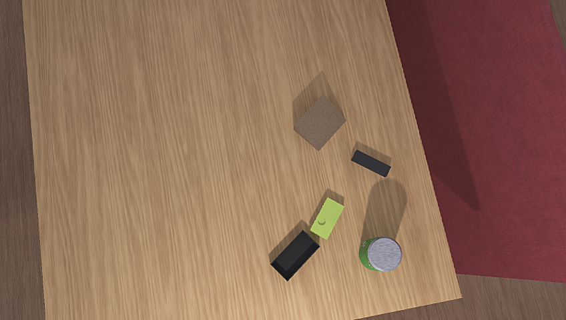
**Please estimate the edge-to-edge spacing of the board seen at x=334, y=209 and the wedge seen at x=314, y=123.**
About 0.117 m.

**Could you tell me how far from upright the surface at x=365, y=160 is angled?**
About 89 degrees.

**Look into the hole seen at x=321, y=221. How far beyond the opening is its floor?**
About 0.005 m.

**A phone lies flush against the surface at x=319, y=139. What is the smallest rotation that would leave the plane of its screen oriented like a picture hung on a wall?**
About 63 degrees.

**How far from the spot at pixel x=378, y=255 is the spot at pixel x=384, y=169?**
About 0.229 m.

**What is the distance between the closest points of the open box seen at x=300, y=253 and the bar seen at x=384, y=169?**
About 0.209 m.

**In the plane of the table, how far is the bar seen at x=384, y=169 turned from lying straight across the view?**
About 27 degrees.

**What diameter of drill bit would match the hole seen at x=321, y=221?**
About 0.019 m.

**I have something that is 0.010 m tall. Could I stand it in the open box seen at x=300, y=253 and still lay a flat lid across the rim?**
Yes.

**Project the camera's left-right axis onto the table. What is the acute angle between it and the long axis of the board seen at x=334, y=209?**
About 61 degrees.

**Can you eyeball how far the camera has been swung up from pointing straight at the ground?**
About 12 degrees.

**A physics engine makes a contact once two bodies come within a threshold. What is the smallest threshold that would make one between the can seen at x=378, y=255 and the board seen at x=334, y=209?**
About 0.077 m.

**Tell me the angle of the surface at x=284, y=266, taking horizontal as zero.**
About 0 degrees.

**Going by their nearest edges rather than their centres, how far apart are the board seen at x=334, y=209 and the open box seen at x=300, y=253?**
About 0.011 m.

